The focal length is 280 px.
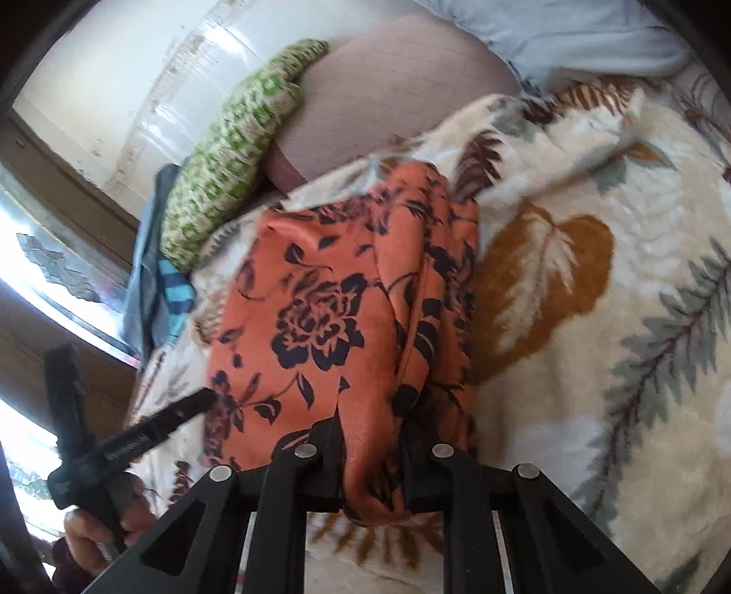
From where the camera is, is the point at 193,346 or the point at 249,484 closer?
the point at 249,484

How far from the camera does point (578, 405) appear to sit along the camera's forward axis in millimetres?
102

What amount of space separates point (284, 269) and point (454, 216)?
13.3 centimetres

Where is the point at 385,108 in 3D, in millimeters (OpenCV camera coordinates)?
(25, -348, 360)

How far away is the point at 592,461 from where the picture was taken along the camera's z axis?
80 mm

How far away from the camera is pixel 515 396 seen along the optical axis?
5.29 inches

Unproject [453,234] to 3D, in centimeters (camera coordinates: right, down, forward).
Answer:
(5.3, -5.6, 16.8)

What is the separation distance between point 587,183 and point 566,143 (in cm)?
6.4

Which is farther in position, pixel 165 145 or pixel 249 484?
pixel 165 145

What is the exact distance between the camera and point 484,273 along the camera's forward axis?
193 millimetres

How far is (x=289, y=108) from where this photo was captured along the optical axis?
0.37 meters

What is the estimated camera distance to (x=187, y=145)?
2.833 ft

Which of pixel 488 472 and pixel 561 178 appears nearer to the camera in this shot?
pixel 488 472

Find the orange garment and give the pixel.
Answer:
(329, 310)

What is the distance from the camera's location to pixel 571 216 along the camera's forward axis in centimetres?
16.4

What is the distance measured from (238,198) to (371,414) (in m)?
0.58

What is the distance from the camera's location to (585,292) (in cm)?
13.6

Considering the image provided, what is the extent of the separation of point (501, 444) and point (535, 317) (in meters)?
0.08
